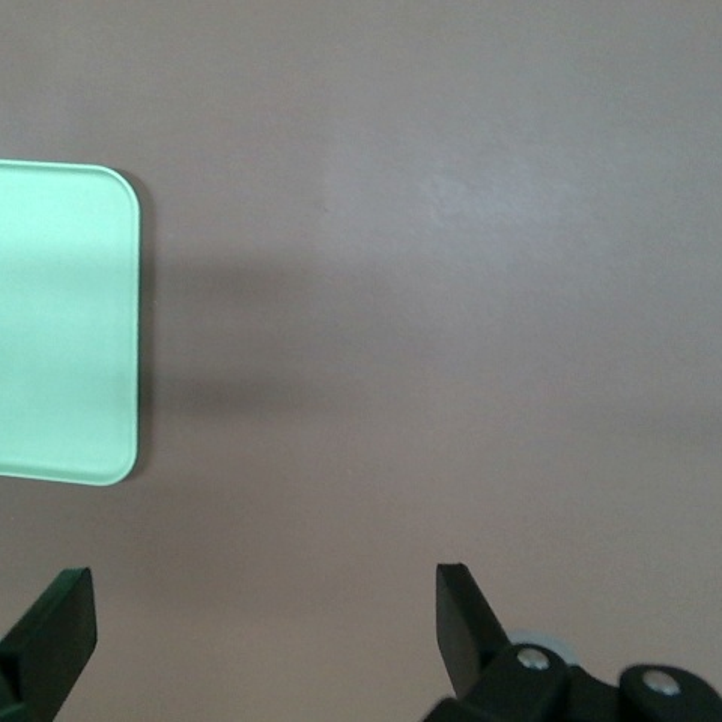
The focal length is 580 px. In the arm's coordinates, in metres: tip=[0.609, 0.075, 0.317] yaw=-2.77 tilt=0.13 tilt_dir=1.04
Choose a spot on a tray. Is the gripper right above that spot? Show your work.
Tray: pixel (24, 248)
Going straight down, the gripper lands at: (328, 359)
Gap right in the image ~ -0.247 m
Gap up in the image ~ 0.093 m
Image right, in the arm's axes = (cos(yaw), sin(yaw)) = (cos(-2.77), sin(-2.77)) = (-0.932, -0.363)
Image up, in the arm's axes = (-sin(yaw), cos(yaw)) = (0.363, -0.932)
Move = gap right * image right + gap up * image up = -0.247 * (-0.932, -0.363) + 0.093 * (0.363, -0.932) = (0.264, 0.003) m
Target = tip + move = (0.609, 0.075) + (0.264, 0.003) = (0.873, 0.078) m
Distance to move = sqrt(0.264**2 + 0.003**2) = 0.264 m
Lined up (within 0.02 m)? 0.264 >= 0.02, so no
